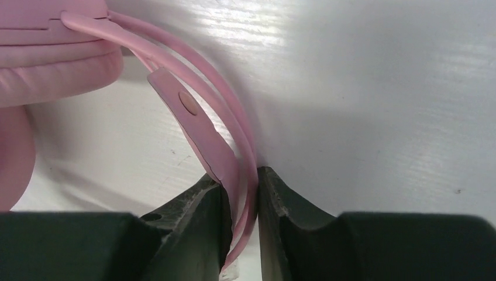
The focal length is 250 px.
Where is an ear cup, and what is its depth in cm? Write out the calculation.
Position in the image: (48, 72)
Opposite edges: (59, 45), (62, 97)
Size in pixels = √((62 - 59)² + (97 - 45)²) = 52 px
Real size ≈ 2.0 cm
Depth = focal length × real size / size in pixels = 250 × 2.0 / 52 = 9.6 cm
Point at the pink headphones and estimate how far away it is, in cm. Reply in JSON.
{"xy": [64, 36], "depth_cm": 9.8}
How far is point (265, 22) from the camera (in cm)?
12.1
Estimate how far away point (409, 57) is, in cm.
11.3
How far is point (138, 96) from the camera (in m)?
0.151
